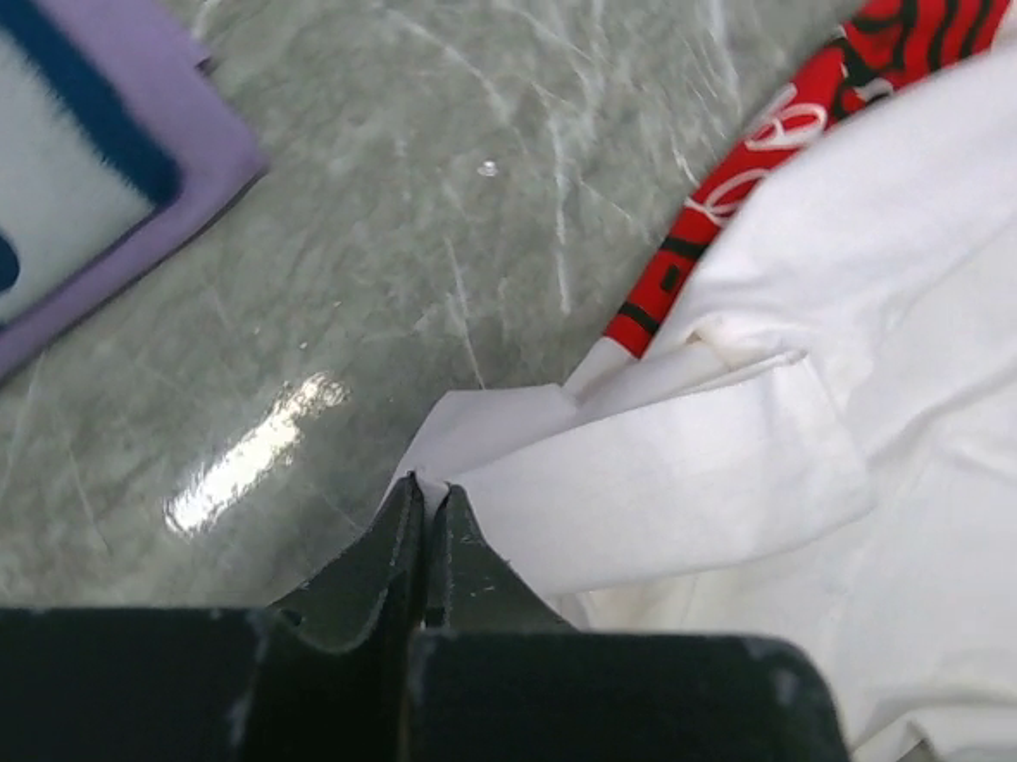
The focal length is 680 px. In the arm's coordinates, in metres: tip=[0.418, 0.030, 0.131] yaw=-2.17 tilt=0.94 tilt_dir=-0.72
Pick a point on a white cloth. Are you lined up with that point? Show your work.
White cloth: at (797, 474)
Where the gripper would land, going straight down: (398, 477)
Error right in the image ≈ 0.123 m
Error up in the image ≈ 0.005 m
Image right, in the arm's axes = (cos(yaw), sin(yaw)) = (cos(-2.17), sin(-2.17)) = (-0.564, -0.826)
Image up, in the arm's axes = (-sin(yaw), cos(yaw)) = (0.826, -0.564)
Move = error right · image right + error up · image up = 0.123 · (-0.564, -0.826) + 0.005 · (0.826, -0.564) = (-0.065, -0.104) m
Goal = tip + move = (0.418, 0.030) + (-0.065, -0.104) = (0.353, -0.074) m
Length of the move = √((-0.065)² + (-0.104)²) = 0.123 m
Lined up (within 0.02 m)? 0.123 ≥ 0.02, so no
